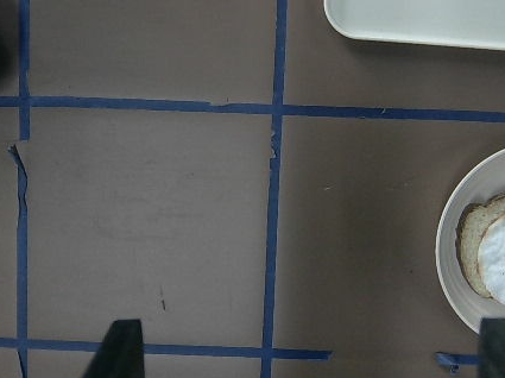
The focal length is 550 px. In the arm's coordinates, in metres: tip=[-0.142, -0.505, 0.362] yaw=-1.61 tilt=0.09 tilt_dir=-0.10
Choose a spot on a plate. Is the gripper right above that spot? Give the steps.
Plate: at (449, 241)
Where the gripper would land: (278, 186)
Gap right in the picture ≈ 0.158 m
Gap up in the picture ≈ -0.053 m
Picture right, in the arm's axes = (cos(yaw), sin(yaw)) = (cos(-1.61), sin(-1.61)) = (-0.039, -0.999)
Picture up, in the arm's axes = (-sin(yaw), cos(yaw)) = (0.999, -0.039)
Move = gap right × picture right + gap up × picture up = 0.158 × (-0.039, -0.999) + (-0.053) × (0.999, -0.039) = (-0.059, -0.156) m
Goal = tip + move = (-0.142, -0.505) + (-0.059, -0.156) = (-0.201, -0.661) m
Length of the move = √((-0.059)² + (-0.156)²) = 0.167 m
Lined up (within 0.02 m)? 0.167 ≥ 0.02, so no
